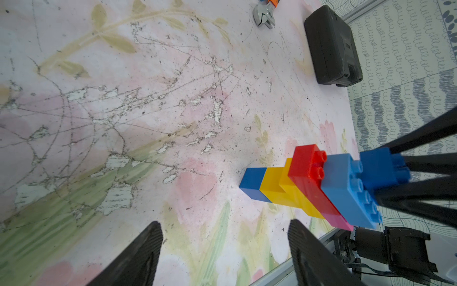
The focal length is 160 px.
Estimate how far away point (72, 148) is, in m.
0.131
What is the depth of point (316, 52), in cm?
45.5
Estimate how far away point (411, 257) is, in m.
0.300
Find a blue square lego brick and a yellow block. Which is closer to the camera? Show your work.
Blue square lego brick: pixel (341, 186), depth ≈ 12.2 cm
Yellow block: pixel (273, 192), depth ≈ 18.5 cm
Depths: 12.2 < 18.5
Closer to the camera: blue square lego brick
